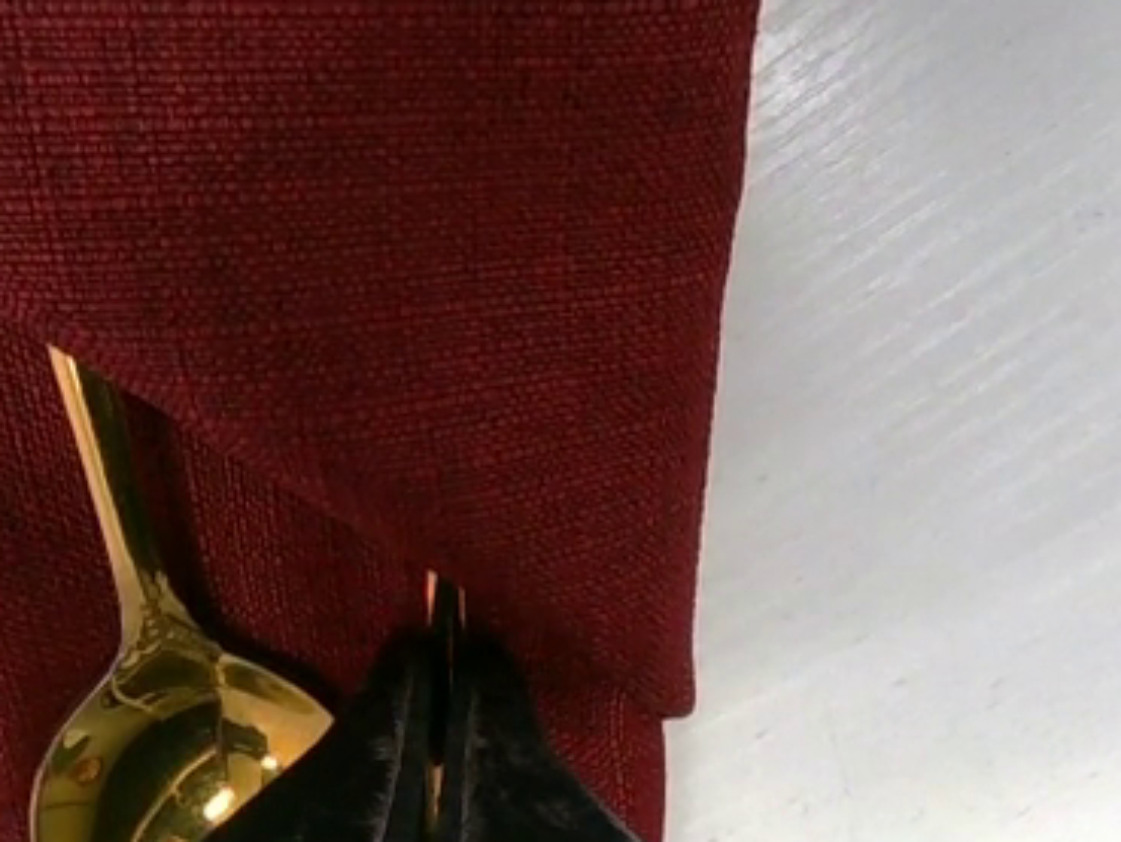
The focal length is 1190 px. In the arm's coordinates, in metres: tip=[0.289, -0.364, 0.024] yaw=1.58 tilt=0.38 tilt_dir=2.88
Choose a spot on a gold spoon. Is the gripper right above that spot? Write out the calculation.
Gold spoon: at (189, 728)
Where the gripper would land: (446, 624)
Offset right in the image: about -0.031 m
Offset up in the image: about -0.002 m
Image right, in the arm's axes = (cos(yaw), sin(yaw)) = (cos(1.58), sin(1.58)) = (-0.009, 1.000)
Image up, in the arm's axes = (-sin(yaw), cos(yaw)) = (-1.000, -0.009)
Move = offset right * image right + offset up * image up = -0.031 * (-0.009, 1.000) + (-0.002) * (-1.000, -0.009) = (0.002, -0.031) m
Goal = tip + move = (0.289, -0.364) + (0.002, -0.031) = (0.291, -0.395) m
Length of the move = sqrt(0.002^2 + (-0.031)^2) = 0.031 m
Lined up (within 0.02 m)? 0.031 >= 0.02, so no
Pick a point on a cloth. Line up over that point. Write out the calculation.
Cloth: at (317, 107)
Where the gripper would land: (446, 624)
Offset right in the image: about -0.010 m
Offset up in the image: about 0.069 m
Image right, in the arm's axes = (cos(yaw), sin(yaw)) = (cos(1.58), sin(1.58)) = (-0.009, 1.000)
Image up, in the arm's axes = (-sin(yaw), cos(yaw)) = (-1.000, -0.009)
Move = offset right * image right + offset up * image up = -0.010 * (-0.009, 1.000) + 0.069 * (-1.000, -0.009) = (-0.069, -0.011) m
Goal = tip + move = (0.289, -0.364) + (-0.069, -0.011) = (0.220, -0.375) m
Length of the move = sqrt((-0.069)^2 + (-0.011)^2) = 0.070 m
Already lined up (within 0.02 m)? 0.070 >= 0.02, so no
